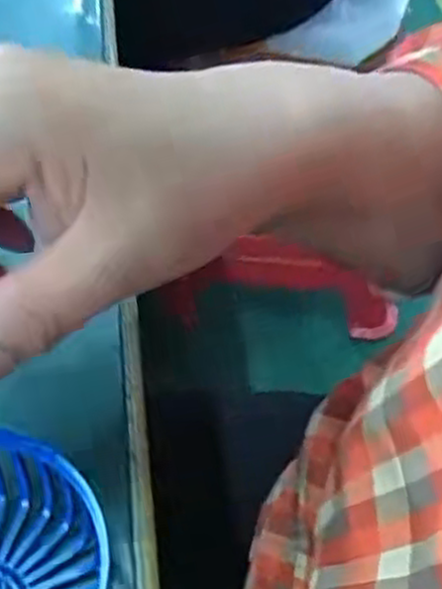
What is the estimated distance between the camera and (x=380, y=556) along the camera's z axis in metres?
0.267

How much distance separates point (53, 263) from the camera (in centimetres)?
19.1

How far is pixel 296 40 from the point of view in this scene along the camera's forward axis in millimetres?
898

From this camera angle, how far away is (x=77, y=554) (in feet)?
0.709

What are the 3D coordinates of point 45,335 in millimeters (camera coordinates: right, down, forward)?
(-45, 11, 193)

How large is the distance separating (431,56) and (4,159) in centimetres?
22.7

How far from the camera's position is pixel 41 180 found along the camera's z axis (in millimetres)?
189

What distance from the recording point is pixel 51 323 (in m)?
0.193

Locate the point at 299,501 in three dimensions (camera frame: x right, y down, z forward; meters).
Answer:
(0.036, 0.095, 0.332)

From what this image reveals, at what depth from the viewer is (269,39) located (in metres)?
0.887

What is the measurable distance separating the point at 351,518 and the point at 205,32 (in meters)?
0.676

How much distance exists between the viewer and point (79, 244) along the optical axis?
192mm

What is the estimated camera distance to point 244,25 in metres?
0.860

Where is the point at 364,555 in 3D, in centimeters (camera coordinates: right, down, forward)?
(5.4, 9.9, 27.0)
